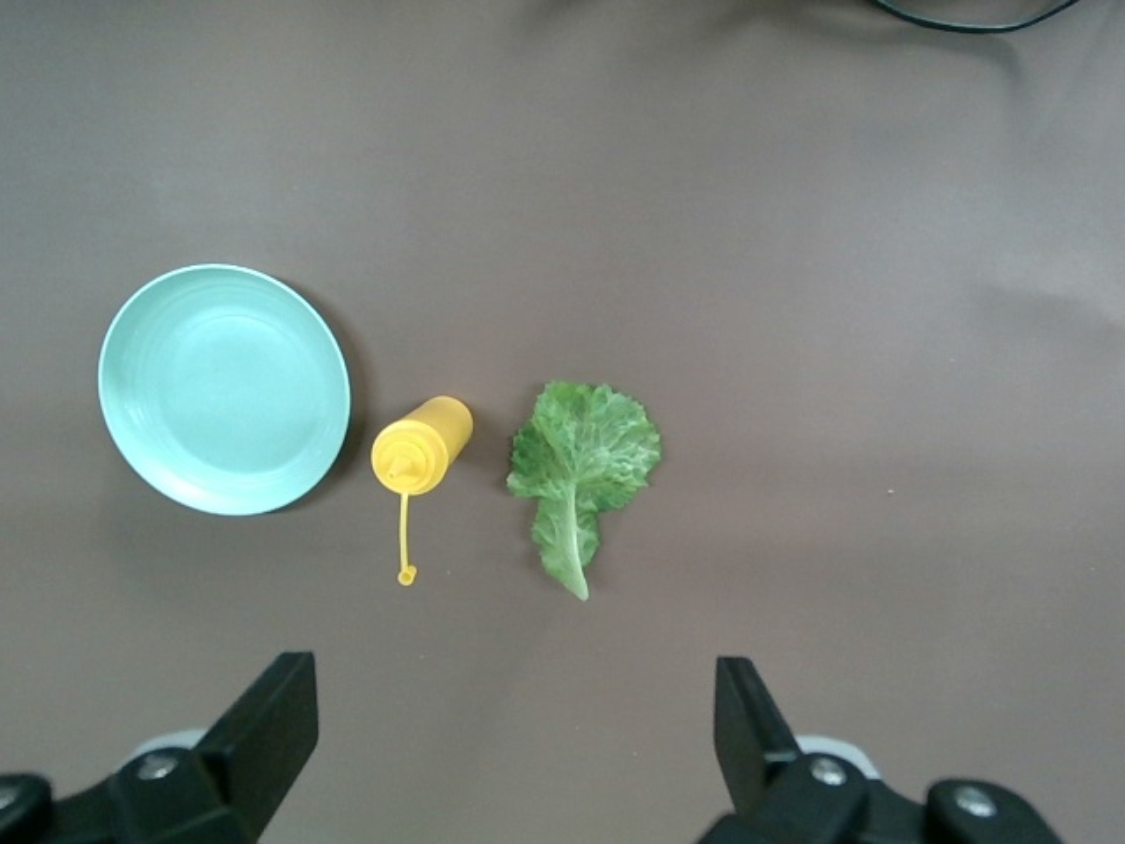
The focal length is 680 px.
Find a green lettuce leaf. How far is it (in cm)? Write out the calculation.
Position in the image: (587, 447)
Endpoints: (537, 544), (615, 392)
Size in pixels = sqrt((615 - 537)^2 + (544 - 392)^2) = 171 px
True size ≈ 14.0 cm
Depth = focal length * true size / size in pixels = 680 * 14.0 / 171 = 55.7 cm
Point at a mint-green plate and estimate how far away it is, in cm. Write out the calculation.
Position in the image: (224, 394)
Endpoints: (99, 389), (348, 389)
Size in pixels = 348 - 99 = 249 px
True size ≈ 19.9 cm
Depth = focal length * true size / size in pixels = 680 * 19.9 / 249 = 54.3 cm
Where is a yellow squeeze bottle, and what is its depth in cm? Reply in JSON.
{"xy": [415, 447], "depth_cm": 41.0}
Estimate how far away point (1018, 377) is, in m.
0.551
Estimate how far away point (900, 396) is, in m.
0.555
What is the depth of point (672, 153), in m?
0.522
